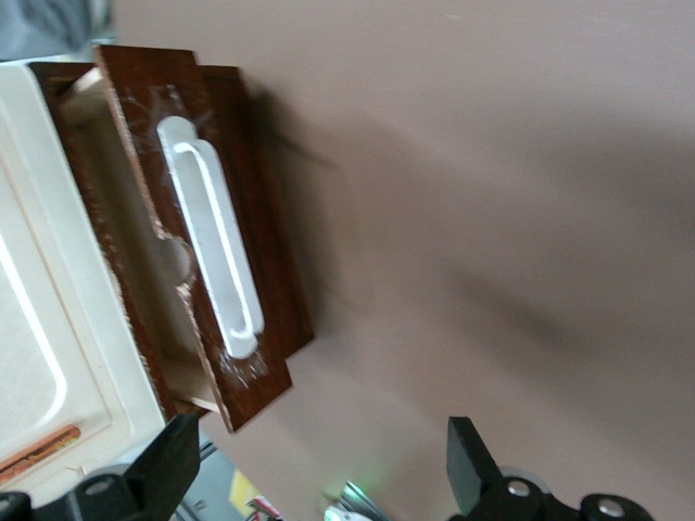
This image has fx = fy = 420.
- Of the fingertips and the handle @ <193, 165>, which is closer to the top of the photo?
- The handle @ <193, 165>.
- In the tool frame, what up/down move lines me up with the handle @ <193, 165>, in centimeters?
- 10.2 centimeters up.
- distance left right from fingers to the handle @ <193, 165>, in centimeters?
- 10.9 centimeters to the left.
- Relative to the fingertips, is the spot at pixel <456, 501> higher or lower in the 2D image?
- Lower.
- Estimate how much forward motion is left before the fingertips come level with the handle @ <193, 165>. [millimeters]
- 184 millimeters.
